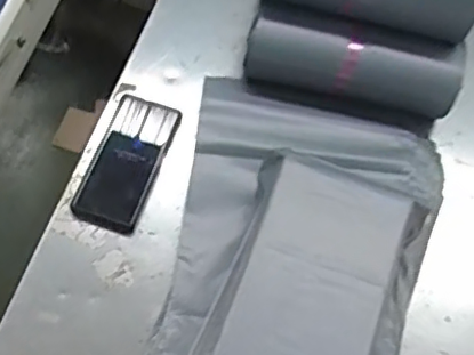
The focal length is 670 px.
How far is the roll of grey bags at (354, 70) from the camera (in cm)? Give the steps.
Opposite edges: (246, 41), (461, 88)
True size parallel to the image plane ≈ 24.9 cm
Size in the image = √((461 - 246)² + (88 - 41)²) = 220 px
Distance from the camera = focal length · true size / size in the image = 670 · 24.9 / 220 = 75.8 cm
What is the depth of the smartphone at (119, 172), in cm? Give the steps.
Opposite edges: (151, 101), (98, 227)
True size parallel to the image plane ≈ 15.5 cm
Size in the image = √((151 - 98)² + (227 - 101)²) = 137 px
Distance from the camera = focal length · true size / size in the image = 670 · 15.5 / 137 = 75.8 cm
